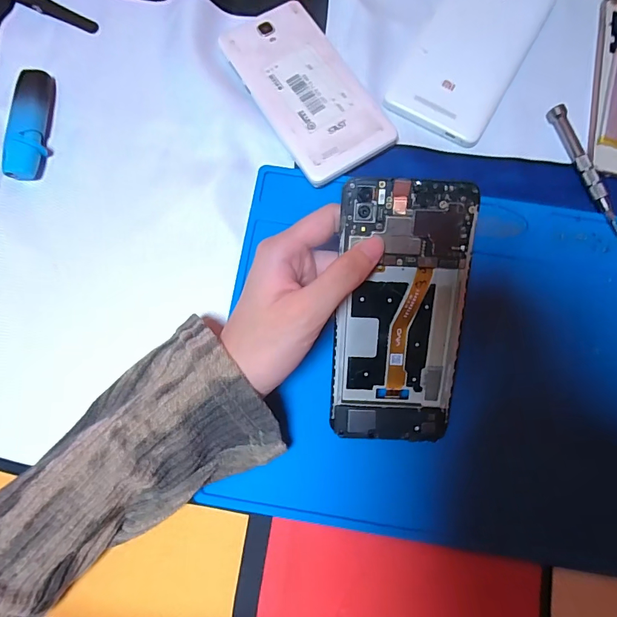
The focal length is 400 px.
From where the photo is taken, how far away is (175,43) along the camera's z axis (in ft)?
1.01

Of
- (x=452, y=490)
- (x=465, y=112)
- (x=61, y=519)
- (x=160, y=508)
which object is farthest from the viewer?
(x=465, y=112)

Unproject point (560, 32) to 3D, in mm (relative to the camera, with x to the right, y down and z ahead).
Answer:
(193, -211, 312)

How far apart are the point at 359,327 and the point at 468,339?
0.09 meters

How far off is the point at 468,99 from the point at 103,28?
0.28m

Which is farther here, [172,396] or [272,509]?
[272,509]

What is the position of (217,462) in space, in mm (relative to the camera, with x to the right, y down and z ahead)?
(-53, 91, 234)

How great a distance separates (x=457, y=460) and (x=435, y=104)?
248 millimetres

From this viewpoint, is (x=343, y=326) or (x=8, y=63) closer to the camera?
(x=343, y=326)

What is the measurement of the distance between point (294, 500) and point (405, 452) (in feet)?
0.26

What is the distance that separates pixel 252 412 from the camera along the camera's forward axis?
21.5 cm

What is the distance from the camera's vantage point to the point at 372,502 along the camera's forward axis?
0.26 m

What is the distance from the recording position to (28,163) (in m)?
0.28

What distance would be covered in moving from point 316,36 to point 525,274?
0.23m

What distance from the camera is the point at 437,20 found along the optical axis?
1.004 ft

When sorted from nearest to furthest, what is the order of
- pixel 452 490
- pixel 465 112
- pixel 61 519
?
pixel 61 519, pixel 452 490, pixel 465 112

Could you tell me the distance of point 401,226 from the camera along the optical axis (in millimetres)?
212

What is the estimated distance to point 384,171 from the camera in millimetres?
287

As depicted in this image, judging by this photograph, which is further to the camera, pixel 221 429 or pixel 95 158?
pixel 95 158

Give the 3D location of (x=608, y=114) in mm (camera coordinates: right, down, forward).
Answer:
(218, -141, 293)

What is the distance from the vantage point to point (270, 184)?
0.29 m

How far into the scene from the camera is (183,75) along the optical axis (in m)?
0.30

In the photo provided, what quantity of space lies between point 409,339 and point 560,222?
0.15 meters
